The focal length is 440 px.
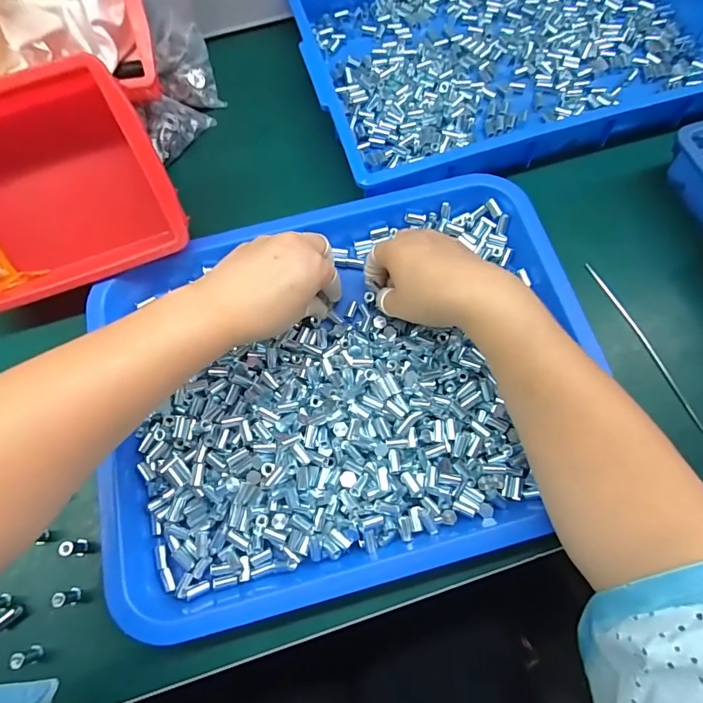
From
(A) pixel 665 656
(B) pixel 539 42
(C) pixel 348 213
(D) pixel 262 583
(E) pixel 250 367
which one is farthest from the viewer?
(B) pixel 539 42

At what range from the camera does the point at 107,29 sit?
0.395 m

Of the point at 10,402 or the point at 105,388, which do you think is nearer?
the point at 10,402

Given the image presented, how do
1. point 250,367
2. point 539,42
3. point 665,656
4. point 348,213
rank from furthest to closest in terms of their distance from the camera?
point 539,42 > point 348,213 > point 250,367 > point 665,656

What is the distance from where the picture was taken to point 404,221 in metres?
0.407

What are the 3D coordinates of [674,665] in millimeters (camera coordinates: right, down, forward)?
(157, 152, 198)

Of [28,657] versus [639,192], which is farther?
[639,192]

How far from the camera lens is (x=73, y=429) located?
0.232 meters

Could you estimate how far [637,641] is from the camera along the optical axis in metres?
0.218

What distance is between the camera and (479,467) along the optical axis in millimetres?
328

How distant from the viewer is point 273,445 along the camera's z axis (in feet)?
1.088

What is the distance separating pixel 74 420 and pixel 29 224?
0.274 meters

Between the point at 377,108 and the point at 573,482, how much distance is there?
1.315ft

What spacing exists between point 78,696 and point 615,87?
70.7 cm

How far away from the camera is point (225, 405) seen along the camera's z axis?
1.158ft

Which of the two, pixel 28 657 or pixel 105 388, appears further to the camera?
pixel 28 657

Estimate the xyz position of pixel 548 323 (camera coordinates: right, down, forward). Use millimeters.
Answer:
(122, -16, 268)

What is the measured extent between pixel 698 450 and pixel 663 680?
205 mm

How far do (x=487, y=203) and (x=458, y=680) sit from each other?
0.495m

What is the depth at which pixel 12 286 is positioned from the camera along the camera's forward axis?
16.79 inches

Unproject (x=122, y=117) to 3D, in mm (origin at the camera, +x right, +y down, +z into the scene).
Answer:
(-162, -166, 338)

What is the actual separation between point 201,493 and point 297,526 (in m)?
0.076

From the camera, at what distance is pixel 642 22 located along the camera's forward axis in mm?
483
